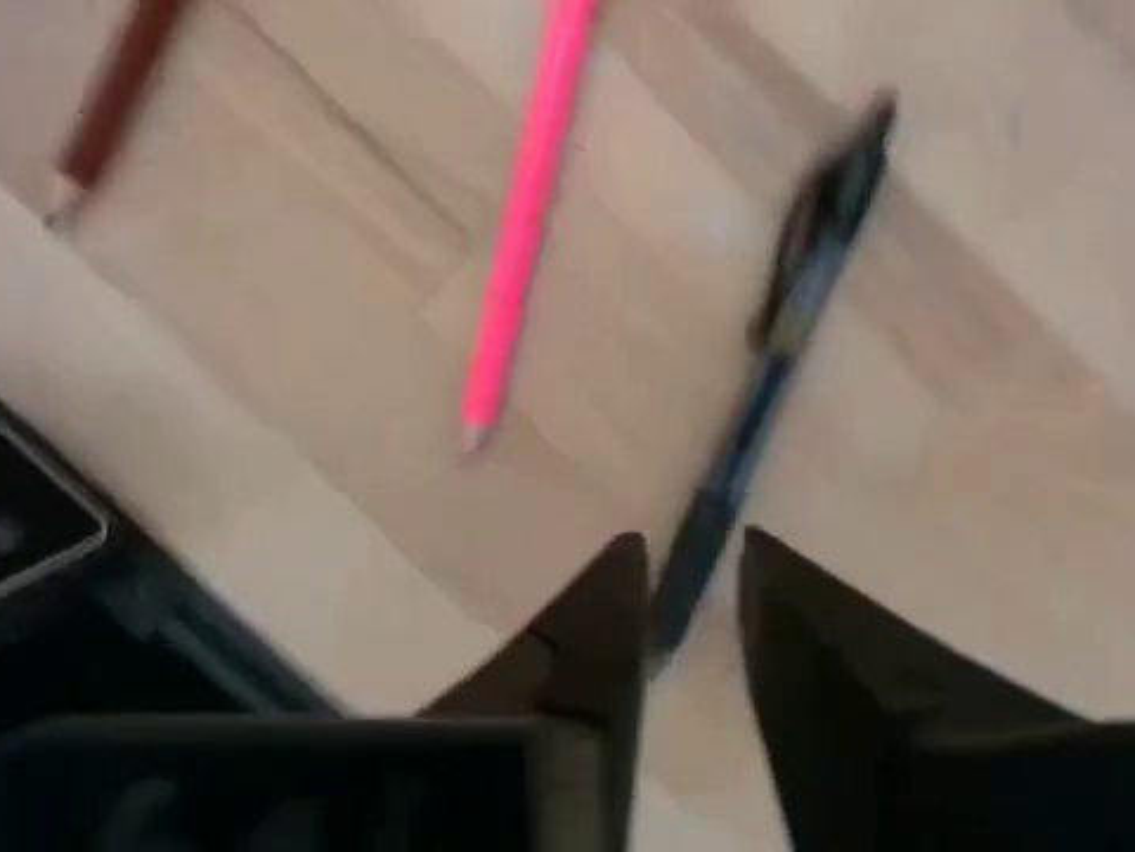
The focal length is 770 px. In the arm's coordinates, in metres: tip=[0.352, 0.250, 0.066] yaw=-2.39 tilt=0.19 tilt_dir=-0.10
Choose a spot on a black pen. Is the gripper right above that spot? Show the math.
Black pen: pixel (805, 261)
Going straight down, the gripper lands at: (700, 454)
Error right in the picture ≈ 0.020 m
Error up in the picture ≈ 0.042 m
Picture right, in the arm's axes = (cos(yaw), sin(yaw)) = (cos(-2.39), sin(-2.39)) = (-0.731, -0.683)
Picture up, in the arm's axes = (-sin(yaw), cos(yaw)) = (0.683, -0.731)
Move = error right × picture right + error up × picture up = 0.020 × (-0.731, -0.683) + 0.042 × (0.683, -0.731) = (0.014, -0.044) m
Goal = tip + move = (0.352, 0.250) + (0.014, -0.044) = (0.366, 0.206) m
Distance to move = √(0.014² + (-0.044)²) = 0.046 m
Lined up (within 0.02 m)? 0.046 ≥ 0.02, so no
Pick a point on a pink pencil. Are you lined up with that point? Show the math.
Pink pencil: pixel (530, 214)
Going straight down, the gripper lands at: (700, 454)
Error right in the picture ≈ -0.037 m
Error up in the picture ≈ 0.051 m
Picture right, in the arm's axes = (cos(yaw), sin(yaw)) = (cos(-2.39), sin(-2.39)) = (-0.731, -0.683)
Picture up, in the arm's axes = (-sin(yaw), cos(yaw)) = (0.683, -0.731)
Move = error right × picture right + error up × picture up = -0.037 × (-0.731, -0.683) + 0.051 × (0.683, -0.731) = (0.062, -0.012) m
Goal = tip + move = (0.352, 0.250) + (0.062, -0.012) = (0.414, 0.238) m
Distance to move = √(0.062² + (-0.012)²) = 0.063 m
Lined up (within 0.02 m)? 0.063 ≥ 0.02, so no
